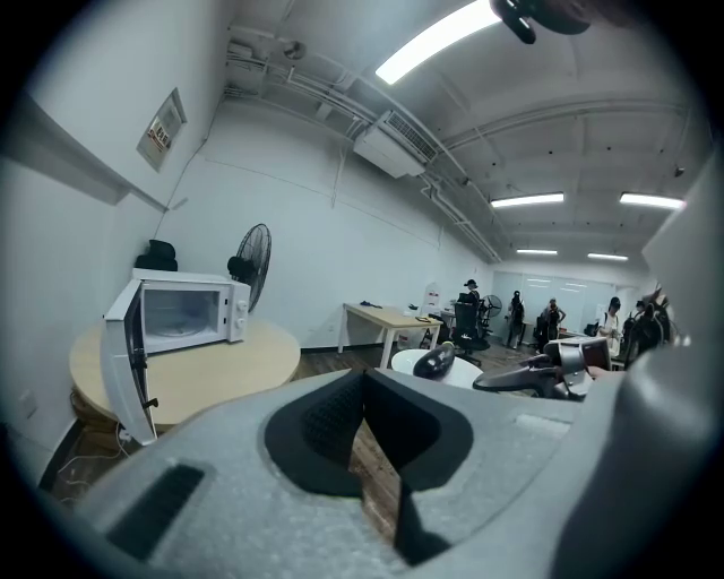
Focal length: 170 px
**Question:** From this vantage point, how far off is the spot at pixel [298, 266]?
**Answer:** 2012 millimeters

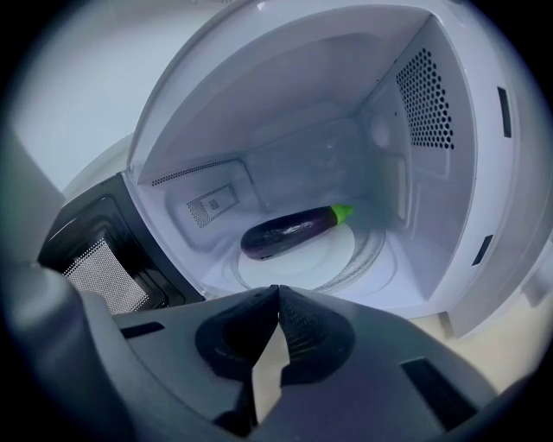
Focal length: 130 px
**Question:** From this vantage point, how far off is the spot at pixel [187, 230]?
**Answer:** 195 millimeters

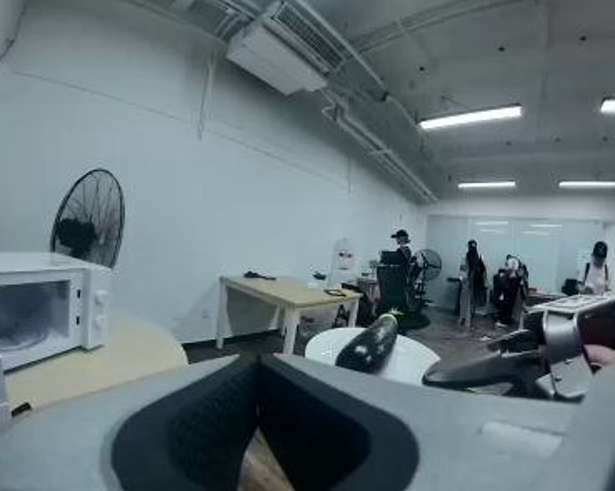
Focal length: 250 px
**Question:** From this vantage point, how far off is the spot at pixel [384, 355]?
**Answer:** 271 millimeters

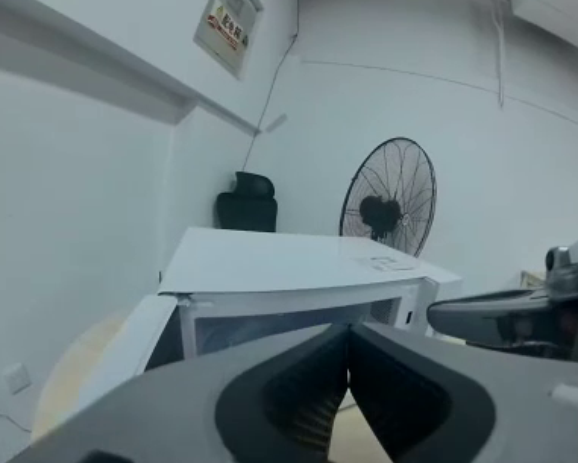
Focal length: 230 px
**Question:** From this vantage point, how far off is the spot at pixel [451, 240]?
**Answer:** 1411 millimeters

